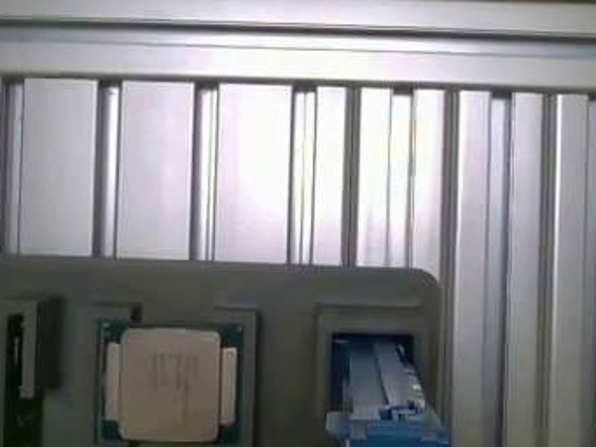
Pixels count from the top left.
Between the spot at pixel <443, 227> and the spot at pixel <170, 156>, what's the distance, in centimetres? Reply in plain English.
The actual distance between the spot at pixel <443, 227> and the spot at pixel <170, 156> is close to 11.4 cm.

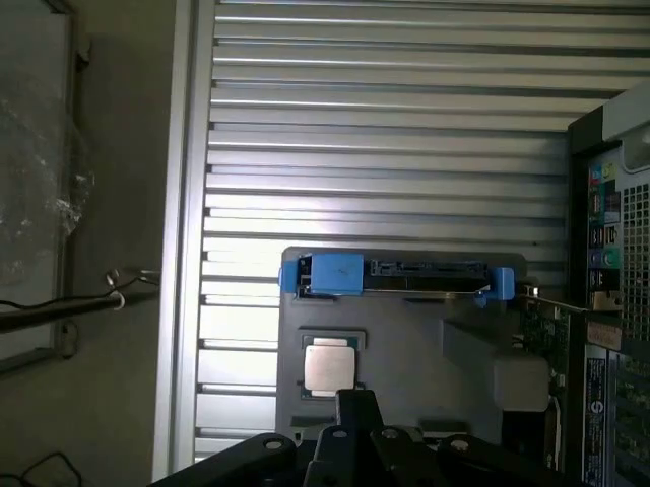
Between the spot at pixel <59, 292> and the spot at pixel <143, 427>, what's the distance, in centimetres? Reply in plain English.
The actual distance between the spot at pixel <59, 292> and the spot at pixel <143, 427> is close to 46.7 cm.

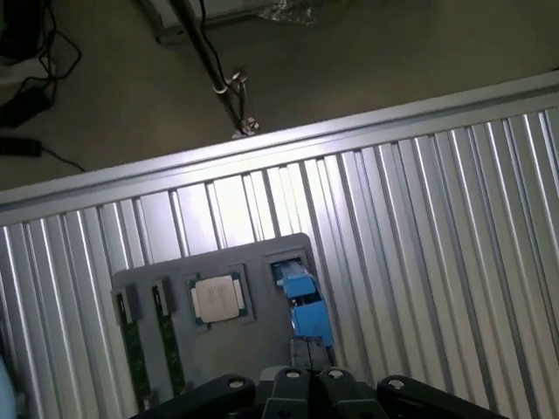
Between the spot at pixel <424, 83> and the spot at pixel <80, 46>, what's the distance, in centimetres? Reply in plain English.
The actual distance between the spot at pixel <424, 83> and the spot at pixel <80, 46> is close to 124.1 cm.

